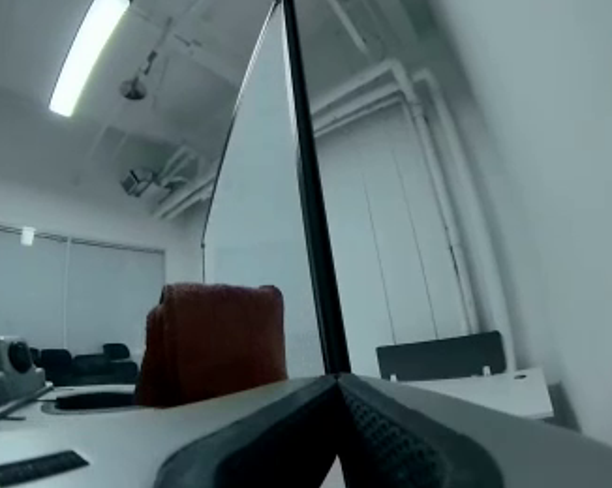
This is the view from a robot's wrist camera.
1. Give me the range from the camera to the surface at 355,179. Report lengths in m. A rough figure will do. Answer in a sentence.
In camera coordinates, the surface at 355,179 has a depth of 2.22 metres.
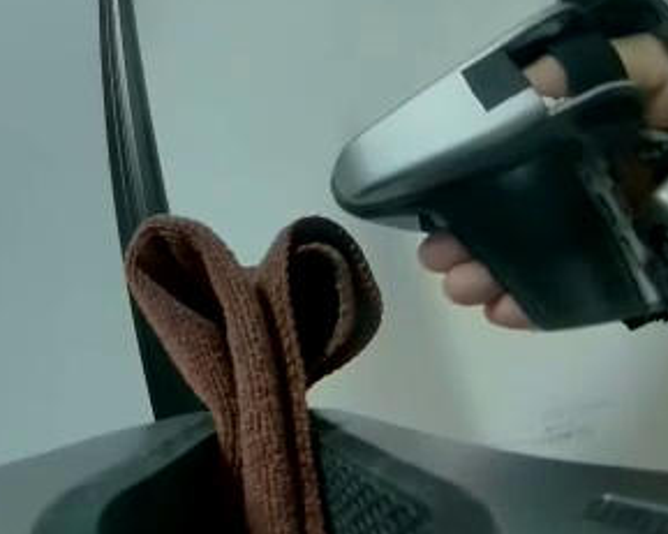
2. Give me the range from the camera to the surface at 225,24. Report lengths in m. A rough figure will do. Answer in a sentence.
In camera coordinates, the surface at 225,24 has a depth of 0.61 metres.
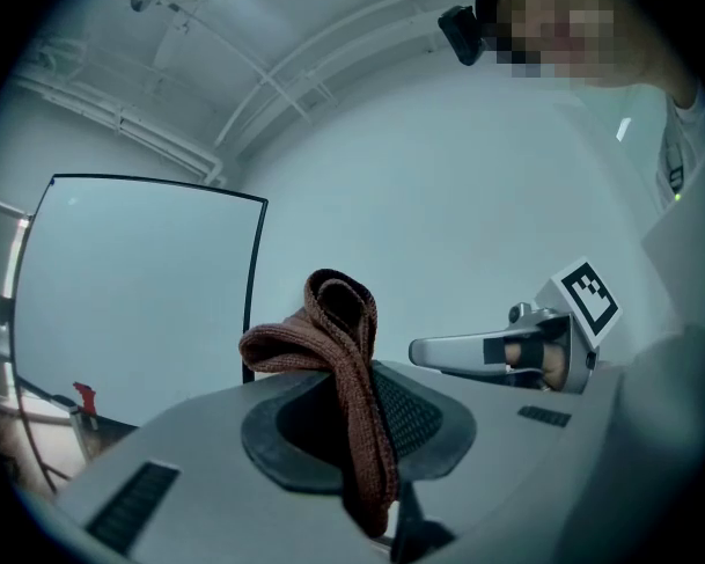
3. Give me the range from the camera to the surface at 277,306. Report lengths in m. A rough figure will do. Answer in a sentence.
In camera coordinates, the surface at 277,306 has a depth of 1.01 metres.
